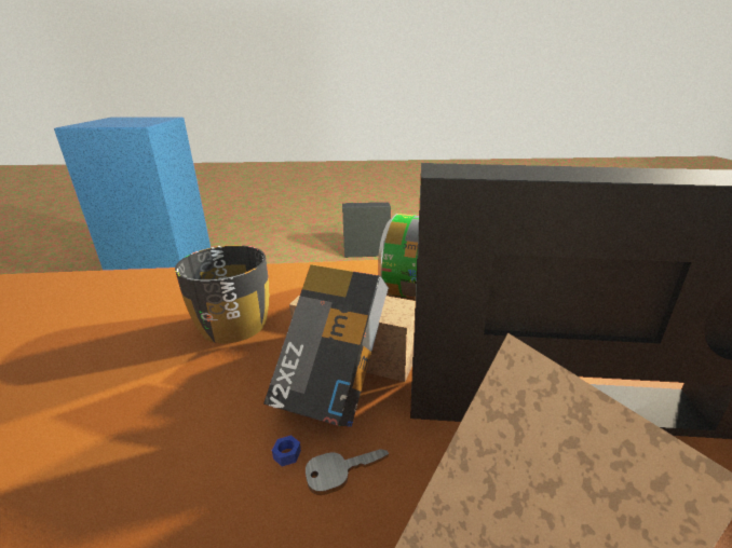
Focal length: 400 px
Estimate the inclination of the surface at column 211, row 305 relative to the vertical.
3°
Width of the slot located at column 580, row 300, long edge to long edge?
4.6 cm
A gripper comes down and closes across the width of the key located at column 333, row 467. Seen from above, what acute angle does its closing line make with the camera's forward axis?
18°
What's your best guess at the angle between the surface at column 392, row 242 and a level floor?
50°
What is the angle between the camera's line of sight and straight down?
63°
